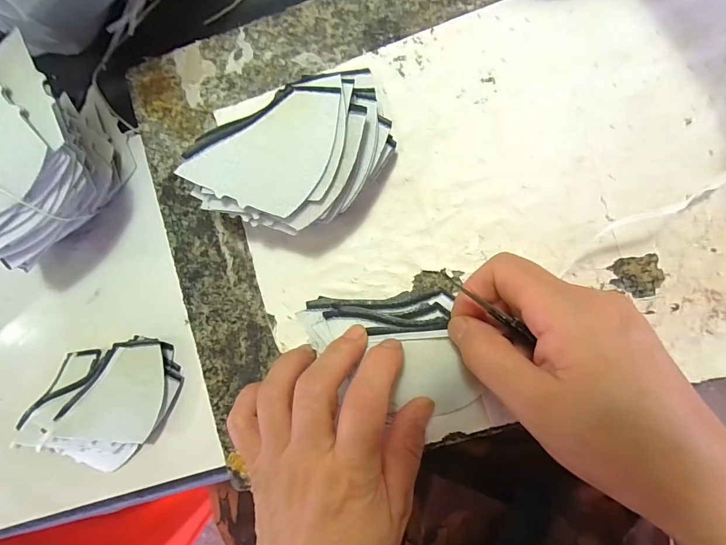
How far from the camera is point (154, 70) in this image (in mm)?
259

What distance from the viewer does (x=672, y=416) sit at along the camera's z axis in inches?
5.67

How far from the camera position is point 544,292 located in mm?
168

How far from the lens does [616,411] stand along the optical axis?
0.145m

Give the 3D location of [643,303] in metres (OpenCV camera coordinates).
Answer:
(0.166, 0.018, 0.227)

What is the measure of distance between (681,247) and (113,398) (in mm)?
385

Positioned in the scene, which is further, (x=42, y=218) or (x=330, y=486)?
(x=42, y=218)

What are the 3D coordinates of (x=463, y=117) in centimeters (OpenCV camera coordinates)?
(6.3, -9.7, 23.8)

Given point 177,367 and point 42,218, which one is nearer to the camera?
point 42,218

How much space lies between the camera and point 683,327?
0.225 meters

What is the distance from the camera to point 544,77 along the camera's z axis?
0.769ft

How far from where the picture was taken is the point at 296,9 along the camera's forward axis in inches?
9.83

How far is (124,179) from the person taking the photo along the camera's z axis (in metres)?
0.294

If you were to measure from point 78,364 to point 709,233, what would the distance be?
434mm

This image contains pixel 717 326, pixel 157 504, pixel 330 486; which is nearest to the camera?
pixel 330 486

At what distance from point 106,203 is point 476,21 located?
0.961 ft

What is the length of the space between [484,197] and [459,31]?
0.348 ft

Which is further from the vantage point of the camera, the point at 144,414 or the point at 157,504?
the point at 157,504

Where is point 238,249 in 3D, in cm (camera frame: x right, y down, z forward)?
(-8.4, -1.6, 25.5)

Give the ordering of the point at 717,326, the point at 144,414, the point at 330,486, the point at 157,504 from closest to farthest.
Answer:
the point at 330,486 → the point at 717,326 → the point at 144,414 → the point at 157,504

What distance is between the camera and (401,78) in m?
0.242

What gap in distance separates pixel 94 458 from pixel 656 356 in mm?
362

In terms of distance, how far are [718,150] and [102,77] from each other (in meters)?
0.423
